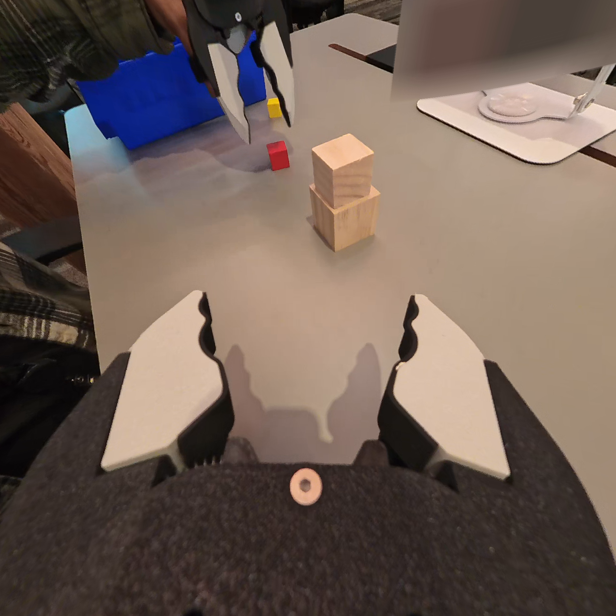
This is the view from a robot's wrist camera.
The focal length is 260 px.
How far away does the spot at pixel (289, 51) sit from the point where this was shot, in cm?
=> 29 cm
How far away does the spot at pixel (613, 277) sit from the point where this was shot, in cm?
=> 23 cm
How far away does the spot at pixel (158, 248) sit from the point where this was shot, in cm?
=> 31 cm
How far away does the spot at pixel (362, 336) sit from the point where this was shot, in cm?
=> 23 cm
How far away does the spot at pixel (305, 234) sit from the point where this was shot, in cm?
=> 30 cm
